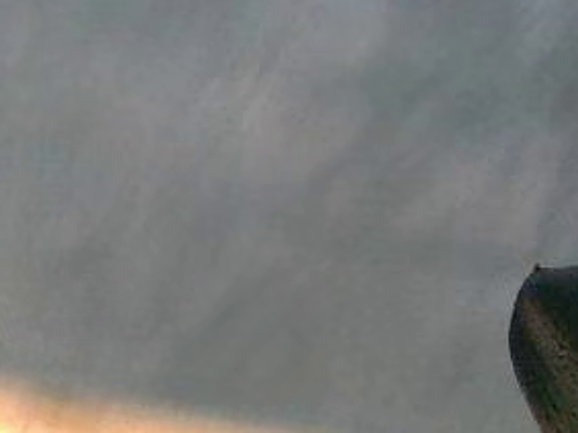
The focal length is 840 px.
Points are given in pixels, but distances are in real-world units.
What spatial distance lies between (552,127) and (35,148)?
0.381 meters

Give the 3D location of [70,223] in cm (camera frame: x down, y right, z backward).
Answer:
(0.6, -18.6, -69.1)

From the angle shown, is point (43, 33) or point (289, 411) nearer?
point (43, 33)

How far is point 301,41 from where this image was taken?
21.89 inches

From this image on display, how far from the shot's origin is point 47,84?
1.962 ft

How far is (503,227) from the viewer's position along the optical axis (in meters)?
0.645

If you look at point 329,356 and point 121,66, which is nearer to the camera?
point 121,66

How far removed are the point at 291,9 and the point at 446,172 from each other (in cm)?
16.9

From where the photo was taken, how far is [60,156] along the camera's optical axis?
0.643m

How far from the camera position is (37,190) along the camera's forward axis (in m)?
0.671

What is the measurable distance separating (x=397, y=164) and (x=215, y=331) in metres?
0.257

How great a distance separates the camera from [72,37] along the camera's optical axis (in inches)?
22.44

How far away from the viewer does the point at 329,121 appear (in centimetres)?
59.6

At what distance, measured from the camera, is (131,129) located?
0.619 m

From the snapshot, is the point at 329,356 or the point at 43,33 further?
the point at 329,356

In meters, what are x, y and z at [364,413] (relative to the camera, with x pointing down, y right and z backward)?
(0.196, 0.073, -0.828)

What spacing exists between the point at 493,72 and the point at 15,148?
36.1cm

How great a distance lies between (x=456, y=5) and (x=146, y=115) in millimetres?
230

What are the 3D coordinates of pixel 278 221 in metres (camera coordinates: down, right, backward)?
(0.004, -0.009, -0.667)

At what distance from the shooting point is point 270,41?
1.831 feet
